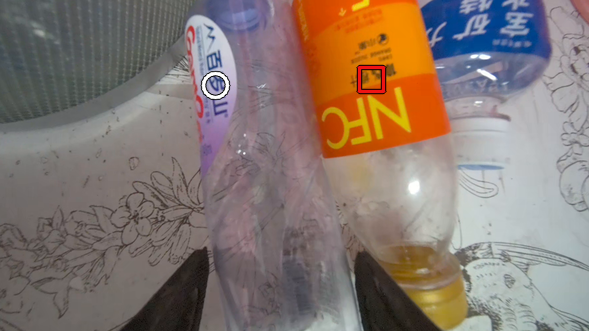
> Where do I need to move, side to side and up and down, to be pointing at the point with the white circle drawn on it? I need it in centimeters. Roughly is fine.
Left 2 centimeters, up 7 centimeters.
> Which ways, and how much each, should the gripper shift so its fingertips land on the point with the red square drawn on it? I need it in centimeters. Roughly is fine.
Right 3 centimeters, up 7 centimeters, forward 2 centimeters.
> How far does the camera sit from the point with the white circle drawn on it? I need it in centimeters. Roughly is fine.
Roughly 8 centimeters.
